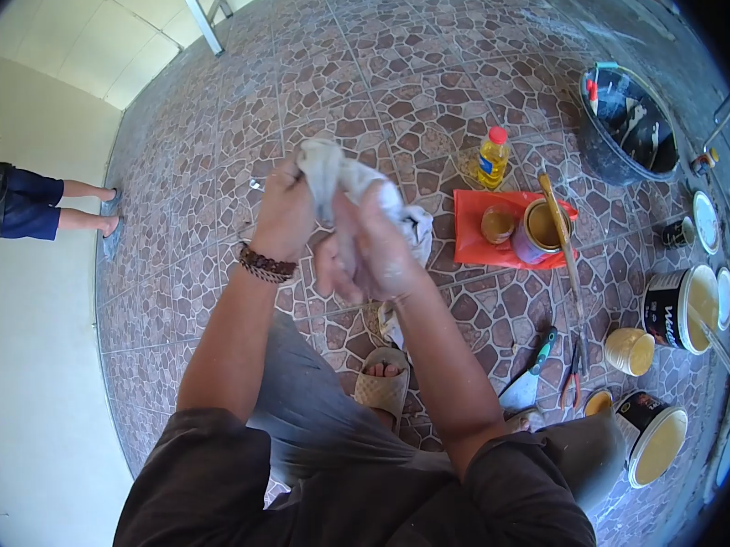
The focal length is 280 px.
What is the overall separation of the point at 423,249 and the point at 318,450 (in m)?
0.398

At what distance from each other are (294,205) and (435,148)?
51.3 cm

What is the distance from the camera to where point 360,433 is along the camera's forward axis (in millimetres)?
339

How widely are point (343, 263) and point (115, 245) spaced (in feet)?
5.168

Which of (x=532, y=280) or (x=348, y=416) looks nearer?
(x=348, y=416)

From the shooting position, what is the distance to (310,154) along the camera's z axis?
231mm

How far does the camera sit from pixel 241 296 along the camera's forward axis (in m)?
0.238

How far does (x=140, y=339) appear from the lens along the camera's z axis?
0.924 metres

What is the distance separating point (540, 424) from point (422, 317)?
1.564 feet

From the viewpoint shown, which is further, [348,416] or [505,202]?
[505,202]

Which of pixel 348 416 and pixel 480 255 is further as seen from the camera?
pixel 480 255

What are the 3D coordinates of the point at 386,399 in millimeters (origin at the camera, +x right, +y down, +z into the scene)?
(48, 254, 529)

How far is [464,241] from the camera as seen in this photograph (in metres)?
0.564

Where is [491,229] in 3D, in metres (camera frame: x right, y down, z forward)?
(0.261, -0.089, 0.531)

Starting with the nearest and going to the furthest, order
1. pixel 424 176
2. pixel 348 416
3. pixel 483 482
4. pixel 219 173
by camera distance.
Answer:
pixel 483 482 < pixel 348 416 < pixel 424 176 < pixel 219 173

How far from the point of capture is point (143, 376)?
35.60 inches

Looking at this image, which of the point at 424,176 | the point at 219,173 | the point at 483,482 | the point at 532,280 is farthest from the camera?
the point at 219,173

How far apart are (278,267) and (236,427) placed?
174 mm

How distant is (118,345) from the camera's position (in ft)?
3.324

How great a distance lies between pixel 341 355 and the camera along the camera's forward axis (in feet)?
2.082

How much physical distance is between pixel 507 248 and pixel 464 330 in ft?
0.648

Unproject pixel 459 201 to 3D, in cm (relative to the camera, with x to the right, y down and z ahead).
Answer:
(20.8, -15.7, 57.6)

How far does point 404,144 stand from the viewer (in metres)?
0.641
